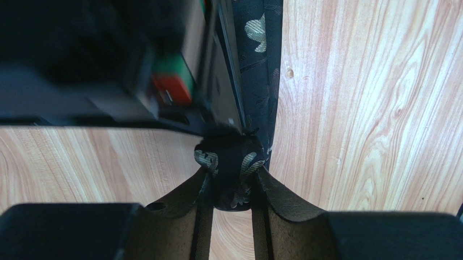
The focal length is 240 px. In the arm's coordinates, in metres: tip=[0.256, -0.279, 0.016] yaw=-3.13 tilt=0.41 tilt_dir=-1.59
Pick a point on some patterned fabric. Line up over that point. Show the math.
Patterned fabric: at (230, 160)
Spot straight below the gripper: (233, 162)
Offset right in the picture ≈ -0.001 m
Offset up in the picture ≈ 0.020 m
Picture right, in the arm's axes = (cos(yaw), sin(yaw)) = (cos(-3.13), sin(-3.13)) = (-1.000, -0.012)
Picture up, in the arm's axes = (-sin(yaw), cos(yaw)) = (0.012, -1.000)
Move = offset right · picture right + offset up · picture up = -0.001 · (-1.000, -0.012) + 0.020 · (0.012, -1.000) = (0.001, -0.020) m
Target = tip + move = (0.256, -0.279) + (0.001, -0.020) = (0.257, -0.299) m
Distance to move = √(0.001² + (-0.020)²) = 0.02002 m
Lined up before moving (within 0.02 m)? 0.02002 ≥ 0.02, so no
